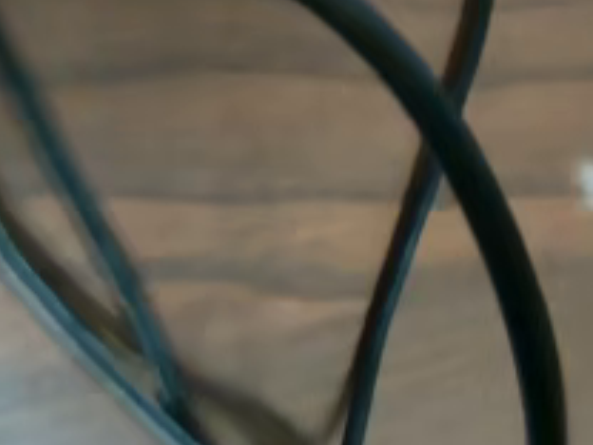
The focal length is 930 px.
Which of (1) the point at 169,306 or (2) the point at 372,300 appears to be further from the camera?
(2) the point at 372,300

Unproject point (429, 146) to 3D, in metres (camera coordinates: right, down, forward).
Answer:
(0.028, -0.016, 0.199)

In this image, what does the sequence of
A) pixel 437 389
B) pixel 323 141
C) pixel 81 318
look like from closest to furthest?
pixel 81 318 → pixel 323 141 → pixel 437 389

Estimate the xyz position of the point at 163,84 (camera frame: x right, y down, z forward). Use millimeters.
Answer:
(-23, -24, 165)

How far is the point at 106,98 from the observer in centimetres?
16.0

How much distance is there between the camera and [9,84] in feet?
0.50

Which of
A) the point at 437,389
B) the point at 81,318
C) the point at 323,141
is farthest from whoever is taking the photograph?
the point at 437,389

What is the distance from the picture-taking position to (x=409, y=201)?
0.20 metres

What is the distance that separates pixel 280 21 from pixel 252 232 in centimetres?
4.0

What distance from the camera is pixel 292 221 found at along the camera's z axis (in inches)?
7.24

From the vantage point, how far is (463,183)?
0.21 meters

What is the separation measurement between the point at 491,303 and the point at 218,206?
7.7 cm

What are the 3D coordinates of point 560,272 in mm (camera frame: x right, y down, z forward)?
(65, 12, 228)

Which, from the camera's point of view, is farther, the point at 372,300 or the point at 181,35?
the point at 372,300

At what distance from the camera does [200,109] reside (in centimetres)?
17.0

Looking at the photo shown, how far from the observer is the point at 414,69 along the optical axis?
194mm

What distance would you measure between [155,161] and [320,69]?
3.9 centimetres

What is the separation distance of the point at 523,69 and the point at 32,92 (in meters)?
0.11

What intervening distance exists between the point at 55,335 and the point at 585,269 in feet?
0.45

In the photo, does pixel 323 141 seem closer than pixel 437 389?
Yes

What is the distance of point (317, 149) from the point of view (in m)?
0.18

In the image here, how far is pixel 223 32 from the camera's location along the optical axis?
17.0cm

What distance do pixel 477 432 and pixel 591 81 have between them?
8.8 cm
